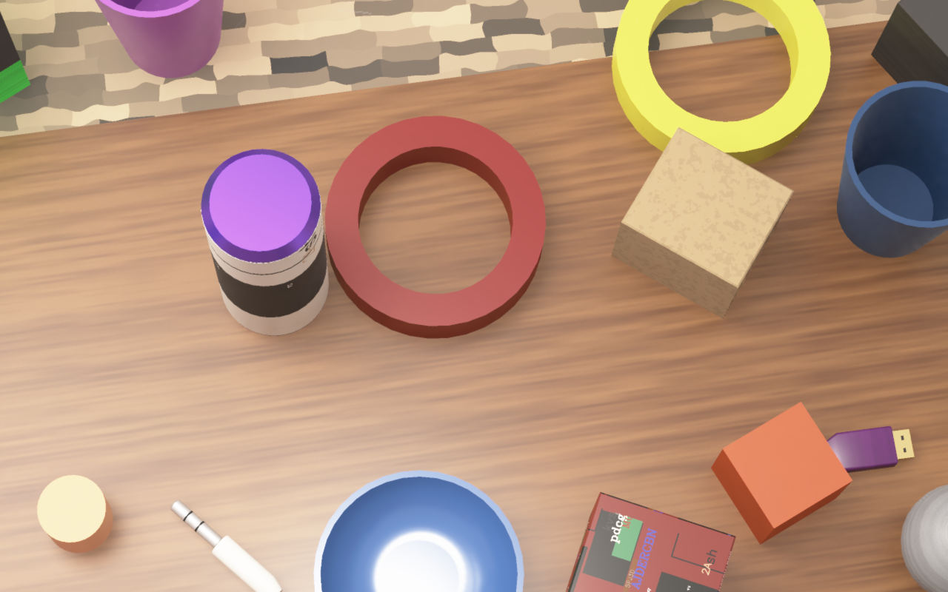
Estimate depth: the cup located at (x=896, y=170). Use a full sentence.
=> By my estimate, the cup located at (x=896, y=170) is 120.4 cm from the camera.
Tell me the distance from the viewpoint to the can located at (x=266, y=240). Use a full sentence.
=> The distance from the camera to the can located at (x=266, y=240) is 104.8 cm.
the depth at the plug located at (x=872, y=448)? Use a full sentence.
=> The photo places the plug located at (x=872, y=448) at a depth of 115.9 cm.
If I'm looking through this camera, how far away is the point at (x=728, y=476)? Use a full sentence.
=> Seen from the camera, the point at (x=728, y=476) lies at a depth of 113.9 cm.
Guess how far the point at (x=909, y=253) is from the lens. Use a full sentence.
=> Looking through the camera, the point at (x=909, y=253) is about 119.2 cm away.
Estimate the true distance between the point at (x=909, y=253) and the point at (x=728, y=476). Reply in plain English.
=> Straight-line distance, the point at (x=909, y=253) to the point at (x=728, y=476): 15.4 cm.
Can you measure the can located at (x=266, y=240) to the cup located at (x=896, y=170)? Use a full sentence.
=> The actual distance between the can located at (x=266, y=240) and the cup located at (x=896, y=170) is close to 34.4 cm.
